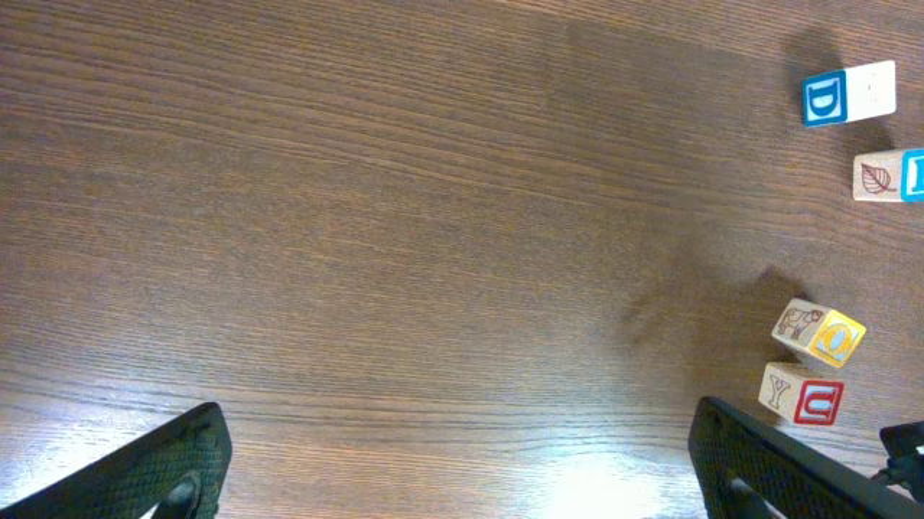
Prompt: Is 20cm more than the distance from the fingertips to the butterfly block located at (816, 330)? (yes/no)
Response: no

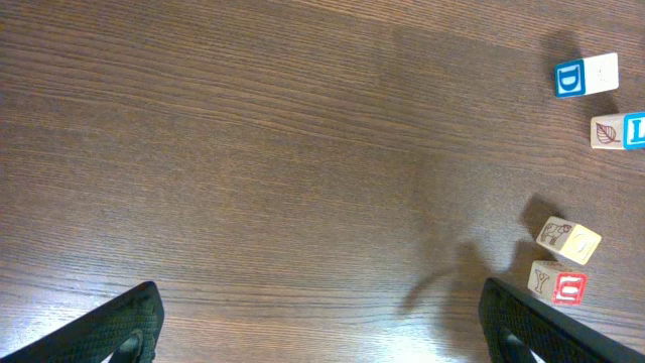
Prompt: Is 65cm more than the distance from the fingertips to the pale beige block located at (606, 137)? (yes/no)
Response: yes

